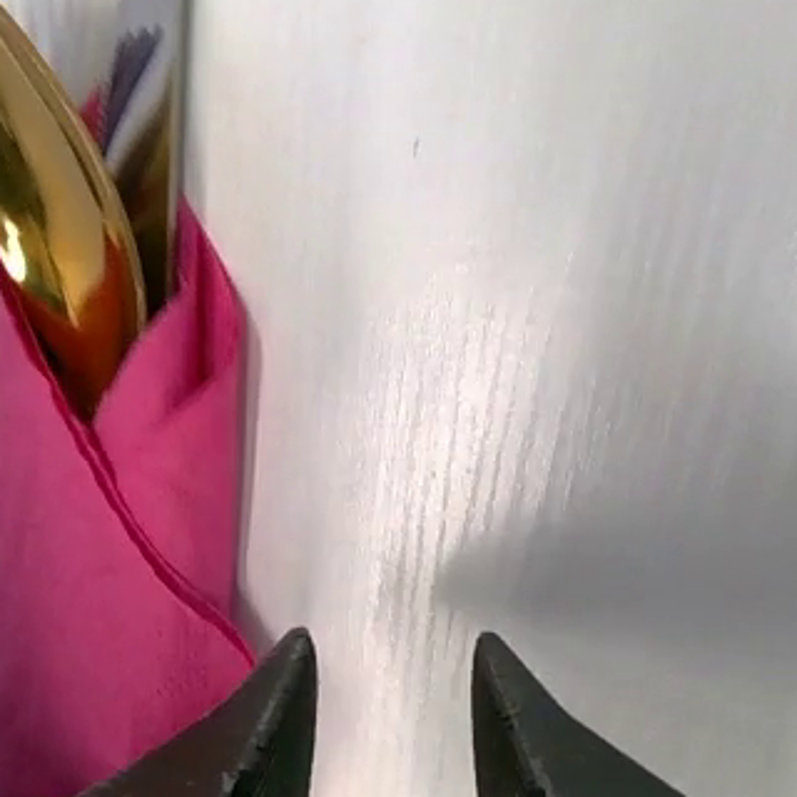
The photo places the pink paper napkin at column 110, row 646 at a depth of 19 cm.
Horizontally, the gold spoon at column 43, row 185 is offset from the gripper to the left.
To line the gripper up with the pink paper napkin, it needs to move 6 cm left.
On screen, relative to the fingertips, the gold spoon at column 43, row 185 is higher.
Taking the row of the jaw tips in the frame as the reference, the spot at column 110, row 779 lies below it.
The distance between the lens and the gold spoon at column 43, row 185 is 15 cm.
